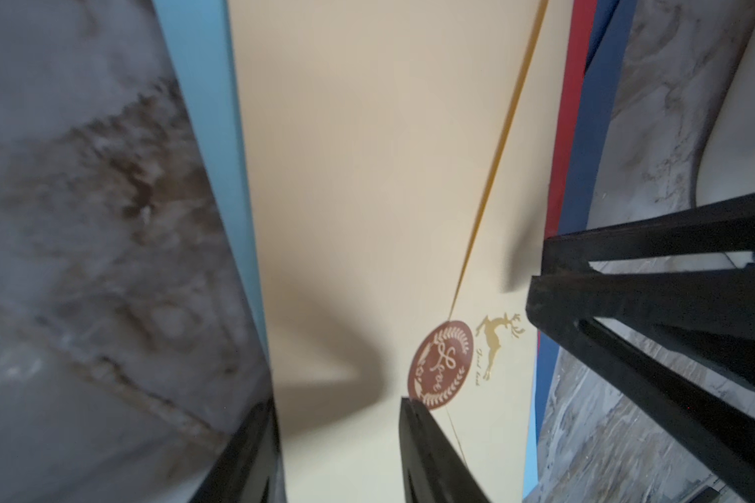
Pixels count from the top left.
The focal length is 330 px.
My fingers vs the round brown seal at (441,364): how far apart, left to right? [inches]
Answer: Right 1.2 inches
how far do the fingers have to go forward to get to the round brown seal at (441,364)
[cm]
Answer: Around 1.3 centimeters
